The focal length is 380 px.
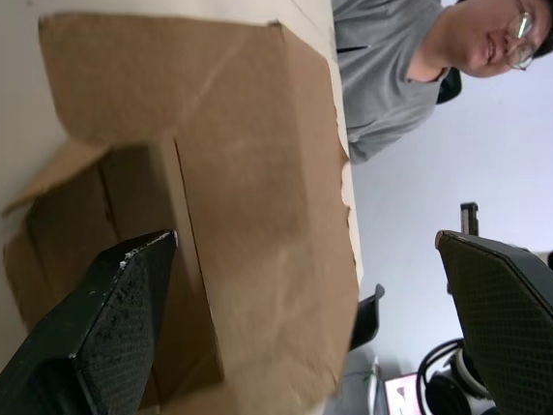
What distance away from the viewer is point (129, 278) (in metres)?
0.069

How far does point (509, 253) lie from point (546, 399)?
26mm

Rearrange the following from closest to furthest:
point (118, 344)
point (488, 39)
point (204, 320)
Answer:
point (118, 344) → point (204, 320) → point (488, 39)

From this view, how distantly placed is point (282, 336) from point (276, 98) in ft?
0.222

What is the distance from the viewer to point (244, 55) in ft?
0.309

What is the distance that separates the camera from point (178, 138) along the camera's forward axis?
0.087 meters

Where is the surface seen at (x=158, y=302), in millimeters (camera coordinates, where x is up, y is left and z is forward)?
(-22, 27, 86)

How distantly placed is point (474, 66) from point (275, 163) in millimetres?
876

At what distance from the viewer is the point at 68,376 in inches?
2.14

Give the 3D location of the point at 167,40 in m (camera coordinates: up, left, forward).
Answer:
(0.035, 0.023, 0.080)

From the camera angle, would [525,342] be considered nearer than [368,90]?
Yes

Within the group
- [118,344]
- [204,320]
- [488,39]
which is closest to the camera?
[118,344]

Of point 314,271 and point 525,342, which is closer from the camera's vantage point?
point 525,342

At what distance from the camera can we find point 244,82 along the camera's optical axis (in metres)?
0.095

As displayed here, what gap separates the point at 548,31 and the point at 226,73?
3.062 ft

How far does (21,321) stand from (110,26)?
0.237 feet

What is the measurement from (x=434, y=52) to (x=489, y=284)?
909 millimetres

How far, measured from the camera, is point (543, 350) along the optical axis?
6.1cm

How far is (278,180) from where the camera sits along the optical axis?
0.106m

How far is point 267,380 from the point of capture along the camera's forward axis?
0.353ft

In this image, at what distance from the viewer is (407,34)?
85.5 centimetres

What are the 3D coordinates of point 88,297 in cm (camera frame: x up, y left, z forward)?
(-1.5, 3.1, 6.3)

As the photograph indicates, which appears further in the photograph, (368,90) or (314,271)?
(368,90)
